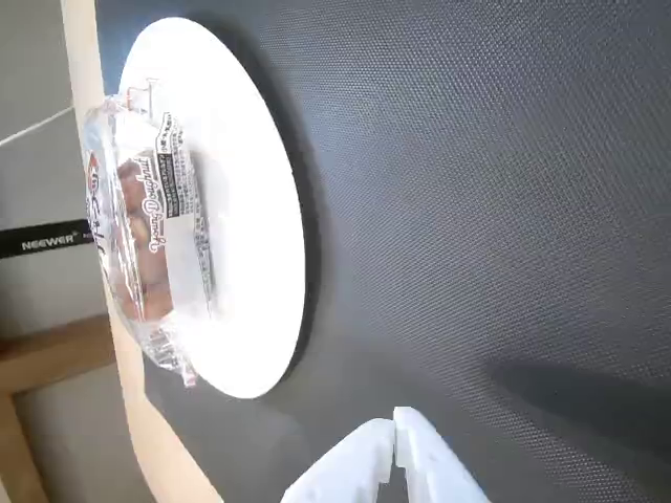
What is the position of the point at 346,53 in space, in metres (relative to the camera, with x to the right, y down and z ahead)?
(-0.008, -0.051, 0.145)

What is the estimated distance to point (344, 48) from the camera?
0.475 ft

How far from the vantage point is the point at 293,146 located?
169 millimetres

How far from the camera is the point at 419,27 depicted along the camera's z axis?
0.420ft

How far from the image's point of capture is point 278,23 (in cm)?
15.9

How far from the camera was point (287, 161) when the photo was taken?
167 millimetres

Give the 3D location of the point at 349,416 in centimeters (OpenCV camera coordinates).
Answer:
(-0.9, 5.7, 18.7)

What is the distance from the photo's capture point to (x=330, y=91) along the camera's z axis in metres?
0.153

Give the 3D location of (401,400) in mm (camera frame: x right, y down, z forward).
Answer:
(7, 46, 169)

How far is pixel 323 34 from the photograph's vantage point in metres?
0.148

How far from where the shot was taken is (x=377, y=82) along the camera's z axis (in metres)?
0.141

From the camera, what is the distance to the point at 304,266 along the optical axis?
0.576ft
